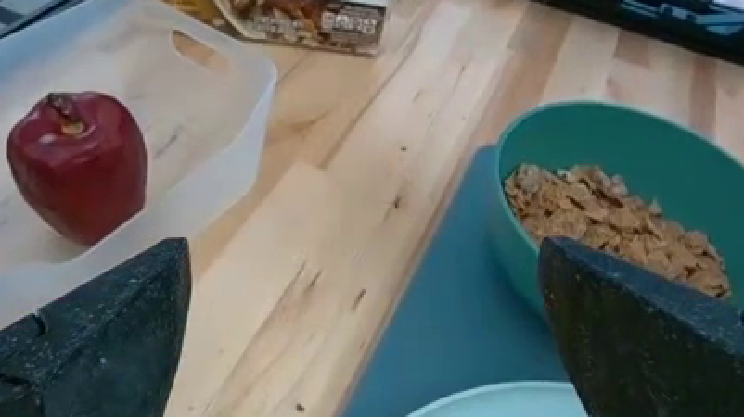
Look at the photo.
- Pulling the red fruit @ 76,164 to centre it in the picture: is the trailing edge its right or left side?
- Left
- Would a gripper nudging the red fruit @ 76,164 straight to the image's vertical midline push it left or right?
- Right
